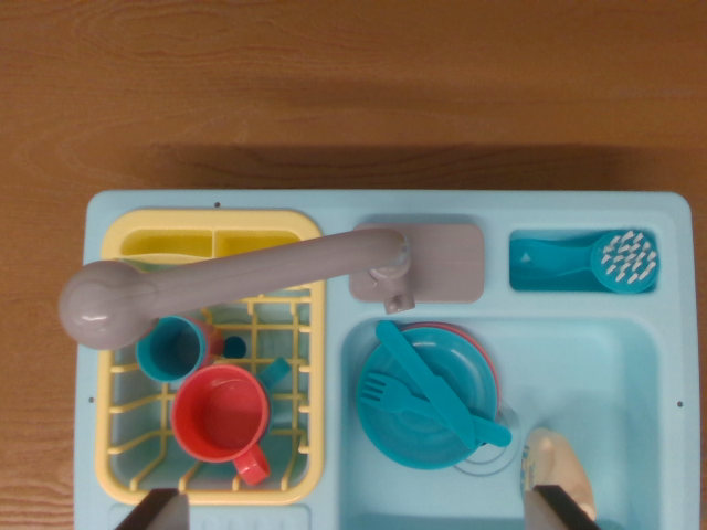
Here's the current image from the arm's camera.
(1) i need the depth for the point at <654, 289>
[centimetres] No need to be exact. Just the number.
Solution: 43
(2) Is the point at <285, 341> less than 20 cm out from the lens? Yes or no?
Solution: No.
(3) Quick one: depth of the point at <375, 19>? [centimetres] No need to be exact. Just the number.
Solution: 54
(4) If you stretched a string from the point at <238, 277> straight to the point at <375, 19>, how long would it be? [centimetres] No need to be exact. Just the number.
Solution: 36
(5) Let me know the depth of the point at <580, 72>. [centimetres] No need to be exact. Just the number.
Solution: 54
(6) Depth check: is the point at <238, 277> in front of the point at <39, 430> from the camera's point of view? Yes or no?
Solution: Yes.
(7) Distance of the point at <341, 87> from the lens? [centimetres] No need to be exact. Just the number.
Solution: 54
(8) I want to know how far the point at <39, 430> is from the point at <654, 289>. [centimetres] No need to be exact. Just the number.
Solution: 46
